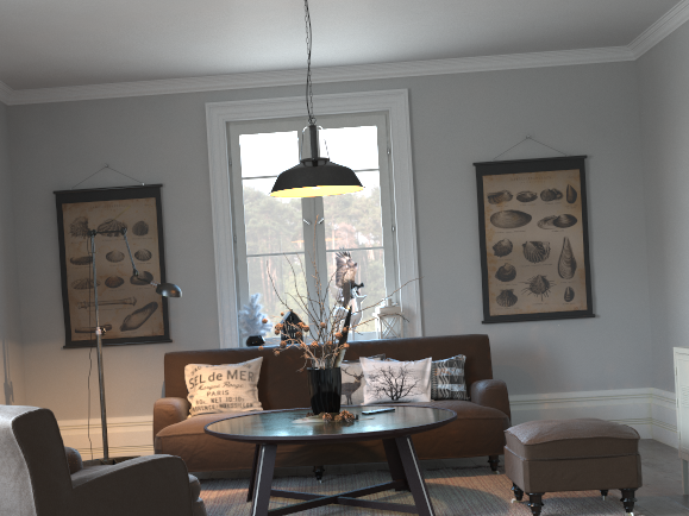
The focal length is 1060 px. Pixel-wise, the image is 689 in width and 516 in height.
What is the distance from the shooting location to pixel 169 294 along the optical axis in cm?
598

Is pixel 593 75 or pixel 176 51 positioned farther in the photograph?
pixel 593 75

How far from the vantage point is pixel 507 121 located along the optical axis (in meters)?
7.62

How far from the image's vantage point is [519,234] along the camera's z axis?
7.55 metres

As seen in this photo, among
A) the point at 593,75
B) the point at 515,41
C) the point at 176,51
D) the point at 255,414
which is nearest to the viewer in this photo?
the point at 255,414

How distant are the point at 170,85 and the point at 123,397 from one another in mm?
2263

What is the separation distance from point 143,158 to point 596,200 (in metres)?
3.22

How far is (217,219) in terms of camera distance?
24.6 ft

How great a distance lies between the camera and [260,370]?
22.3 feet

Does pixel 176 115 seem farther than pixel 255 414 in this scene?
Yes

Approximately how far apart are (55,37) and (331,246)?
2465 mm

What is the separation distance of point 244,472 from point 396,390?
1.19 metres

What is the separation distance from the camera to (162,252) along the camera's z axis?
7.48m

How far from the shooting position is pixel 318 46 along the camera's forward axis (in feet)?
22.7

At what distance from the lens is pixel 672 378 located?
7.16 meters

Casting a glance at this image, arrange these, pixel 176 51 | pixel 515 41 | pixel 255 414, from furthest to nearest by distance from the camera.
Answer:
pixel 515 41
pixel 176 51
pixel 255 414

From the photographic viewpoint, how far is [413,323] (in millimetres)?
7525

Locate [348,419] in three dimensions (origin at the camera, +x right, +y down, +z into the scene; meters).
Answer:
(0.02, 0.80, 5.24)

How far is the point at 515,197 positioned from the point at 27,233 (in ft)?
11.4

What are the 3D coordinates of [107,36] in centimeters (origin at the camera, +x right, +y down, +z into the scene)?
(-140, -131, 623)

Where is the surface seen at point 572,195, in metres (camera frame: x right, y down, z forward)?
(1.59, -0.43, 7.57)

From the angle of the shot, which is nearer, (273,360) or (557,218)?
(273,360)

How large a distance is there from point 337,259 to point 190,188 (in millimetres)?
1166
